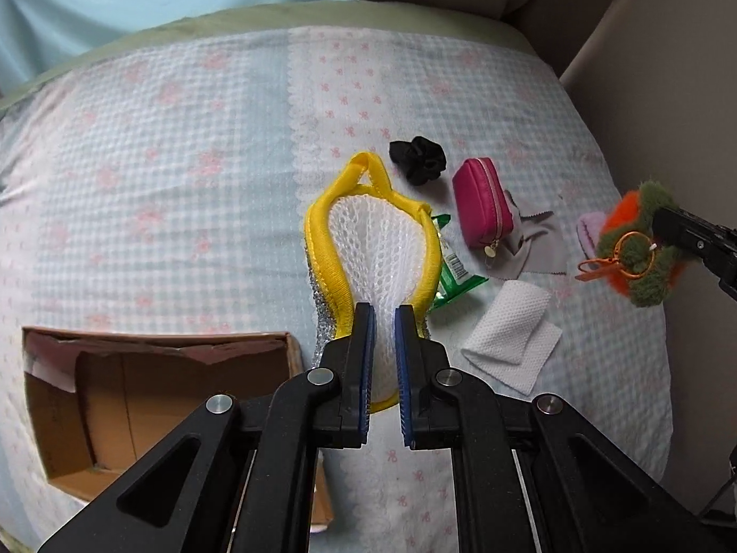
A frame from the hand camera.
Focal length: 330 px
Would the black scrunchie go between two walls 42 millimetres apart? no
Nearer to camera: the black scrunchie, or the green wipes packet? the green wipes packet
